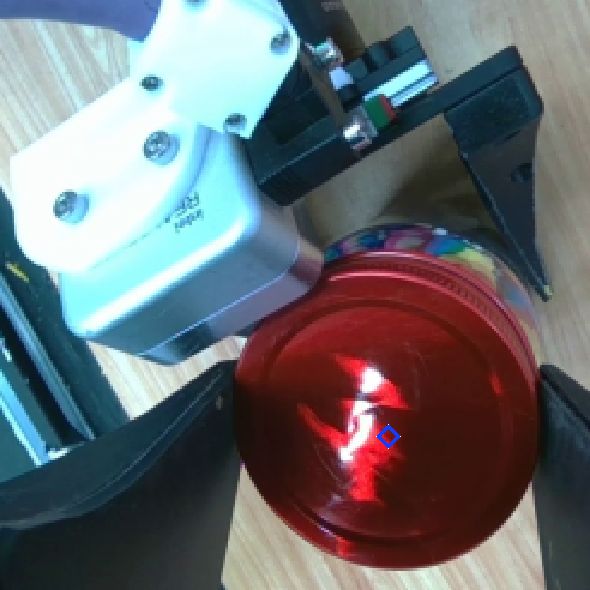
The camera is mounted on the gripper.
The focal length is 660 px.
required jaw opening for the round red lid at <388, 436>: 6.7 cm.
